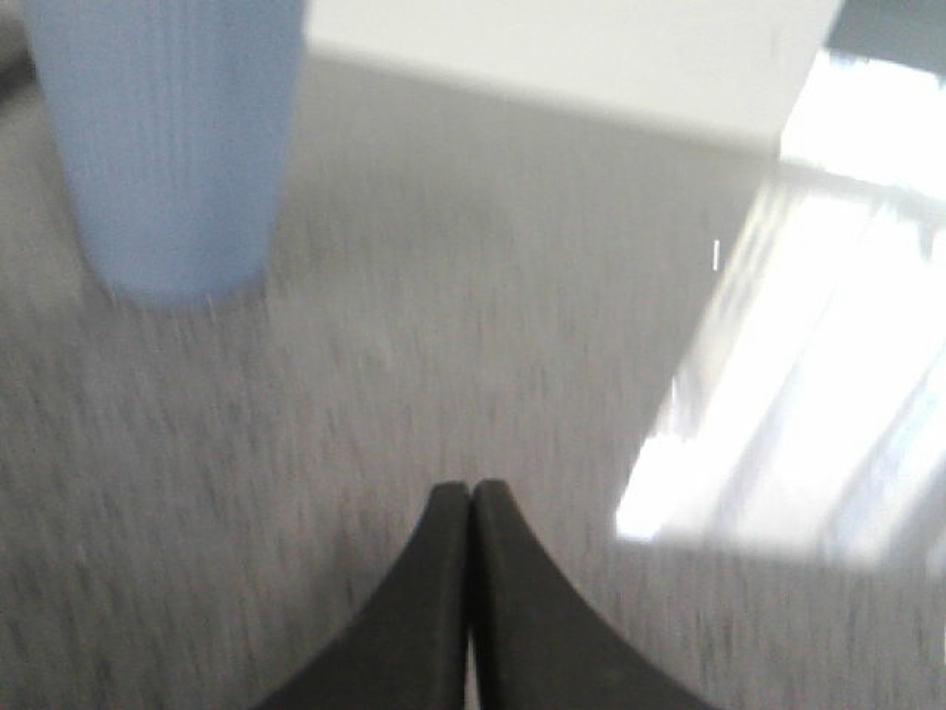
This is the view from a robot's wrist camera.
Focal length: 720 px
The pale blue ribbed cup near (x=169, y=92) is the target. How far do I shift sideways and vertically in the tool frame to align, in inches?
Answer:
3.1 inches to the left, 2.5 inches up.
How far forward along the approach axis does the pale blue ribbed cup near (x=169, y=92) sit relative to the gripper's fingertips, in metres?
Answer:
Approx. 0.099 metres.
